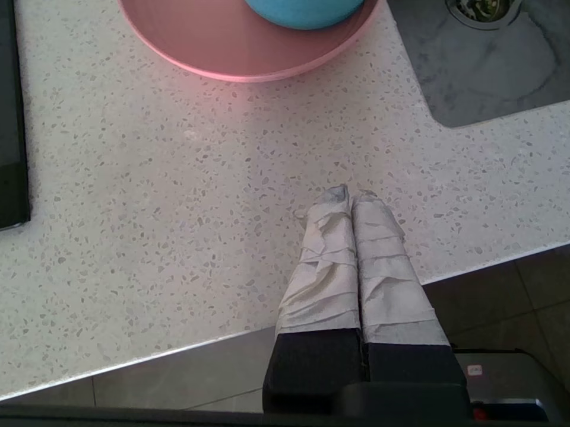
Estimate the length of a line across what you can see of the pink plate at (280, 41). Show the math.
Real size ~ 14.8 cm
Edges: (142, 41), (355, 41)
Apparent size = 355 - 142 = 213 px
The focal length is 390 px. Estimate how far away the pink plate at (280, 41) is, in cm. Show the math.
Depth = focal length * real size / apparent size = 390 * 14.8 / 213 = 27.1 cm
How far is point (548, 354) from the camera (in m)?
1.10
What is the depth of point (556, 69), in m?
0.29
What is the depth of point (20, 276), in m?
0.25
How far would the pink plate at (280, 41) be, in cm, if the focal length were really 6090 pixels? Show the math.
Depth = focal length * real size / apparent size = 6090 * 14.8 / 213 = 423.2 cm
